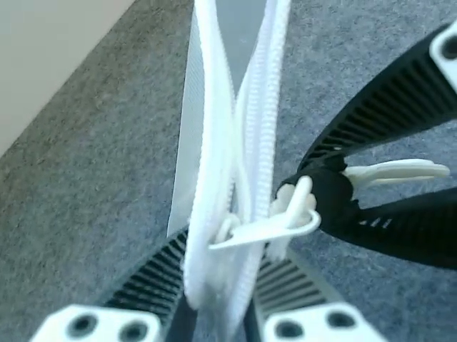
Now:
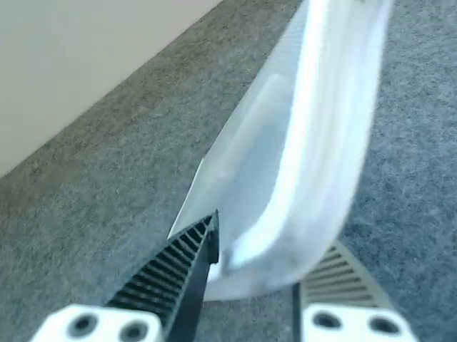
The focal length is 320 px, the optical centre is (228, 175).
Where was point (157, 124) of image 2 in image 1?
[124, 110]
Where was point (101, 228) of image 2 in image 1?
[89, 228]
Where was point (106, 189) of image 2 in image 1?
[86, 188]
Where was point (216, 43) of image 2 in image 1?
[170, 11]
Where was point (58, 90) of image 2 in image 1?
[12, 88]
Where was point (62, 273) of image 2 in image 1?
[59, 278]
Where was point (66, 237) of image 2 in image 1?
[55, 242]
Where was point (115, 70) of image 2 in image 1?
[68, 56]
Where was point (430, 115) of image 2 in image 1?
hidden
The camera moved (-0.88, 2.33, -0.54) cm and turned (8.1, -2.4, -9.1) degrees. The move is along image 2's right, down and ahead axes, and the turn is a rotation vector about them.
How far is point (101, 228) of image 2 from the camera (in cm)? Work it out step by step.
Match in image 1: (89, 228)
Lens distortion: small
Without the rotation = (89, 228) rotated by (-8.1, 2.4, 9.1) degrees = (91, 252)
Shift in y = 252 - 228 = 24 px
Pixels from centre = 252 - 175 = 77 px
Depth = (focal length * move down - pixels from centre * move ahead) / shift = (320 * 2.33 - 77 * (-0.54)) / 24 = (745.6 - (-41.58)) / 24 = 787.18 / 24 = 32.8 cm
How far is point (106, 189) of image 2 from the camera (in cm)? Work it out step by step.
Match in image 1: (86, 188)
Lens distortion: small
Without the rotation = (86, 188) rotated by (-8.1, 2.4, 9.1) degrees = (96, 211)
Shift in y = 211 - 189 = 22 px
Pixels from centre = 211 - 175 = 36 px
Depth = (focal length * move down - pixels from centre * move ahead) / shift = (320 * 2.33 - 36 * (-0.54)) / 22 = (745.6 - (-19.44)) / 22 = 765.04 / 22 = 34.8 cm
